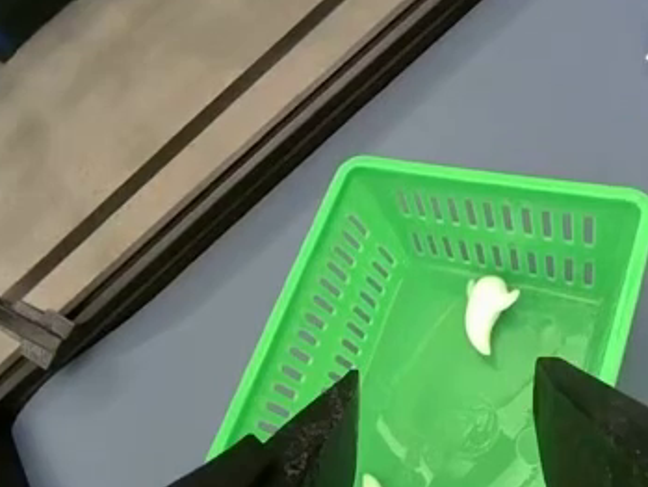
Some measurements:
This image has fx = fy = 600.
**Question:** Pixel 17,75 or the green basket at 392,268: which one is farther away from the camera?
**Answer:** Pixel 17,75.

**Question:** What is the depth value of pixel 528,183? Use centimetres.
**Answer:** About 19.4 centimetres.

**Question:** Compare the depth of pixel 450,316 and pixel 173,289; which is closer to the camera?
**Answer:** Pixel 450,316.

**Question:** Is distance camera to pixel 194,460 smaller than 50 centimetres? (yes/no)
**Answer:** Yes.

